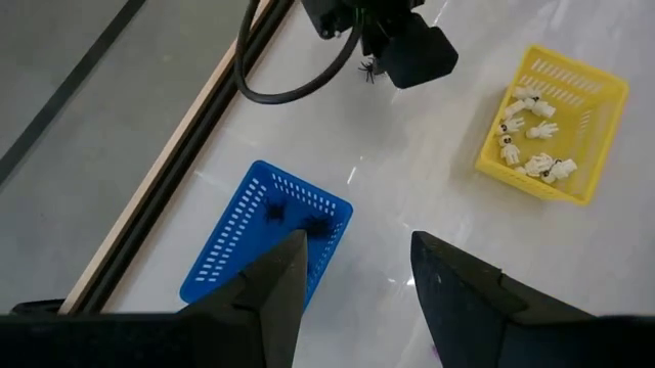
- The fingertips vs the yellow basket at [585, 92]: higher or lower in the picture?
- The fingertips are lower in the picture.
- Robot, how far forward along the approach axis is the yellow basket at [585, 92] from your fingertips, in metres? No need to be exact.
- 0.29 metres more.
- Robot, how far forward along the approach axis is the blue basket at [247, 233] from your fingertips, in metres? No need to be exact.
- 0.23 metres more.
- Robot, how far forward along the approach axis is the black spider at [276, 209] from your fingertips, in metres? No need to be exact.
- 0.25 metres more.
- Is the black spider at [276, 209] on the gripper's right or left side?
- The black spider at [276, 209]? left.
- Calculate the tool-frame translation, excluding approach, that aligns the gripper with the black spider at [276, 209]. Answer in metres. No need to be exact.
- To center the black spider at [276, 209] on the tool axis, the gripper moves 0.07 metres to the left and 0.10 metres down.
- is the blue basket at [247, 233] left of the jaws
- Yes.
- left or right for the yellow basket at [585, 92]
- The yellow basket at [585, 92]? right.
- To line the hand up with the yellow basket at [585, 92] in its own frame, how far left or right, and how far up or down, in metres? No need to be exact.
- It's 0.28 metres to the right and 0.03 metres up in the gripper's frame.
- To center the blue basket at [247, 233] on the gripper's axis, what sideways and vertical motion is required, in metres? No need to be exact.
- To center the blue basket at [247, 233] on the tool axis, the gripper moves 0.10 metres to the left and 0.12 metres down.
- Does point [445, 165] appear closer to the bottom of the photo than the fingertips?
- No.
